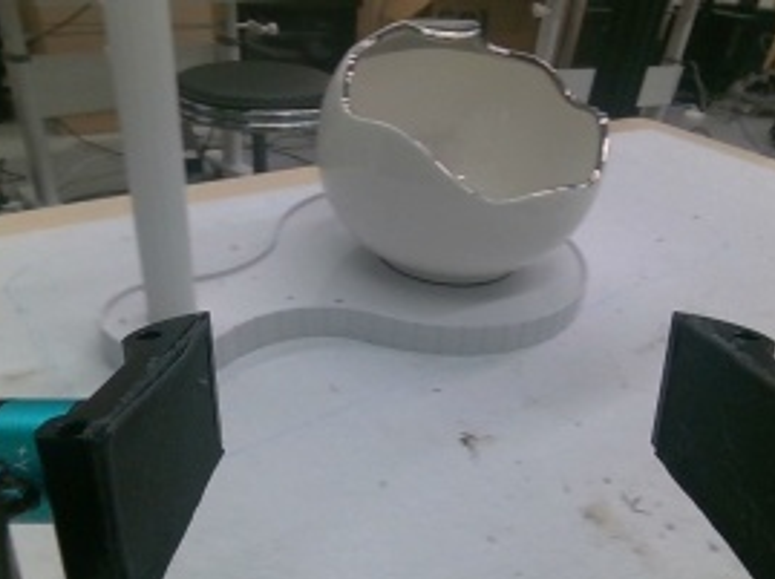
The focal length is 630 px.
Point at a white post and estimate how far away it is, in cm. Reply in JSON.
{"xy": [148, 122], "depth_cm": 21.5}
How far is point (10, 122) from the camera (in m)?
2.296
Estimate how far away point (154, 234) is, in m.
0.238
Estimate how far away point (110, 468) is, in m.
0.069
